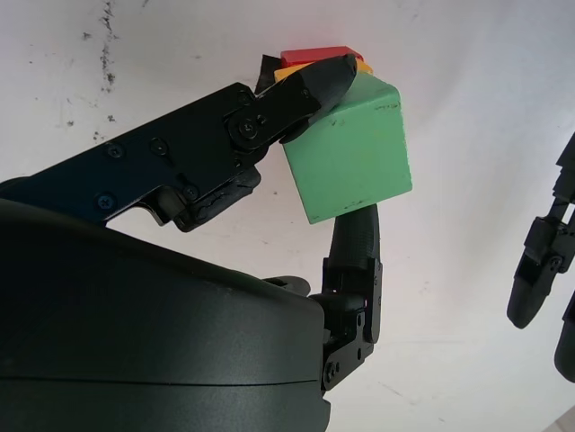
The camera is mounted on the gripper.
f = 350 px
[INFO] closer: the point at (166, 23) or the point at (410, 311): the point at (166, 23)
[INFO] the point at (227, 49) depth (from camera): 251 millimeters
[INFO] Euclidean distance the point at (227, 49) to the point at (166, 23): 43 millimeters
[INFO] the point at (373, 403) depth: 535 millimeters
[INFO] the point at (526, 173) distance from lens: 339 millimeters
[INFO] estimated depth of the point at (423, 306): 429 millimeters
